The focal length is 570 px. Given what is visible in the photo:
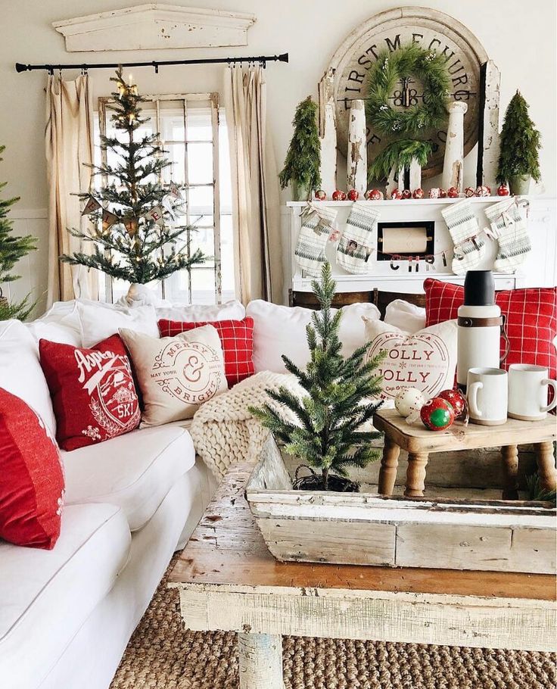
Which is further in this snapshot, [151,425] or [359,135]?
[359,135]

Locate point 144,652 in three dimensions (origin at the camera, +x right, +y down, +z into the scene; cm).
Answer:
(-35, 80, 149)

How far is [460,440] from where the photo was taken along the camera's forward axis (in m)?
1.13

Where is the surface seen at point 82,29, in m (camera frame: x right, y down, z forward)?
(-1.54, -2.48, 4.50)

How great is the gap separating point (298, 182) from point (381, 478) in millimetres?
3013

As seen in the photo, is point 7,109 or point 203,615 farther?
point 7,109

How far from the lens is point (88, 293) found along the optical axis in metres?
4.65

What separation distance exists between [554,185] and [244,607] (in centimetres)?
437

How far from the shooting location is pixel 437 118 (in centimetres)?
420

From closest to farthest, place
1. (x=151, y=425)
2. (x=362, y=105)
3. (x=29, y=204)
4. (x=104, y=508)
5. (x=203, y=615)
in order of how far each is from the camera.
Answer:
1. (x=203, y=615)
2. (x=104, y=508)
3. (x=151, y=425)
4. (x=362, y=105)
5. (x=29, y=204)

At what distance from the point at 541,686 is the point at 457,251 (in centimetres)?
312

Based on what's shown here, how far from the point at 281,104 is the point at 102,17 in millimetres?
1545

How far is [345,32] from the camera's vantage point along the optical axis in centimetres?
438

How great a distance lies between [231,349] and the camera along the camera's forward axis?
2.40 metres

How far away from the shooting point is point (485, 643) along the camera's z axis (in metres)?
0.89

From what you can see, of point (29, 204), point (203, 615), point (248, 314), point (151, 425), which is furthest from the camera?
point (29, 204)

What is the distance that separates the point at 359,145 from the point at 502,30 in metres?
1.44

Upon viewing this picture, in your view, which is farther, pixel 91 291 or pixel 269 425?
pixel 91 291

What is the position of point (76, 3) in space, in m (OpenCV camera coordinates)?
(-1.60, -2.69, 4.52)

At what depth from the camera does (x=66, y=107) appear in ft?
14.9

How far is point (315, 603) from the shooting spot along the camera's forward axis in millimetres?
908

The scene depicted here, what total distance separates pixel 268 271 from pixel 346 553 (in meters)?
3.69

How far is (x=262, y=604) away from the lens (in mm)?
922
